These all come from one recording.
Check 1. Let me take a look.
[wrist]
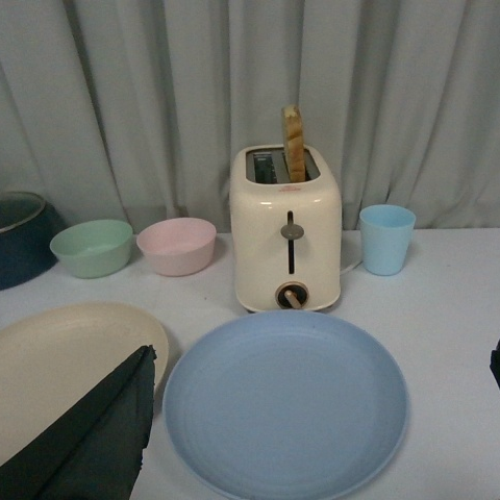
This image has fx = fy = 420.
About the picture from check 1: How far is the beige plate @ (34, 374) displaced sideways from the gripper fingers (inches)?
Left by 10.4 in
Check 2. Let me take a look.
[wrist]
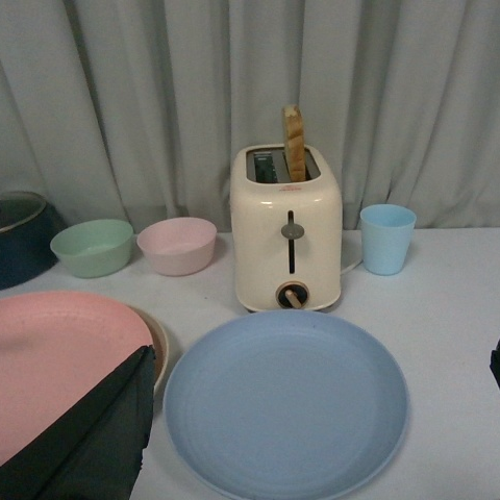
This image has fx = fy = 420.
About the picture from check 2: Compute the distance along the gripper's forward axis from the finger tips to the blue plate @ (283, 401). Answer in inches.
7.9 in
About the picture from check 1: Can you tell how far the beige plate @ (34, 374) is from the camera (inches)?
17.4 in
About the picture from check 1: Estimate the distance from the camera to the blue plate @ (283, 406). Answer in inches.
15.7 in
